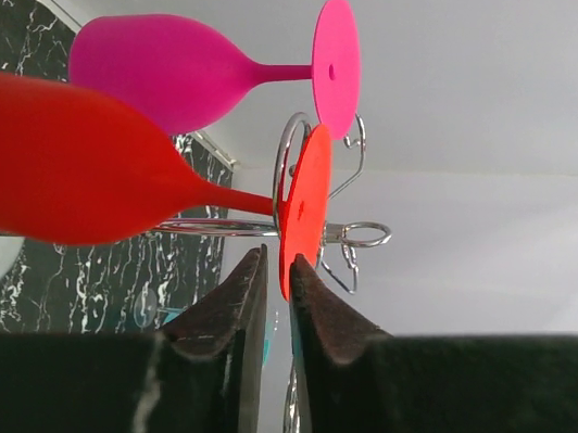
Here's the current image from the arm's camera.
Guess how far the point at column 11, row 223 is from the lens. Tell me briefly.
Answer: The camera is 148 millimeters from the point at column 11, row 223.
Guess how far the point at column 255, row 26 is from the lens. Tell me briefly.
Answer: The camera is 522 millimeters from the point at column 255, row 26.
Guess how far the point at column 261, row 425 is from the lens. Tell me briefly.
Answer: The camera is 898 millimeters from the point at column 261, row 425.
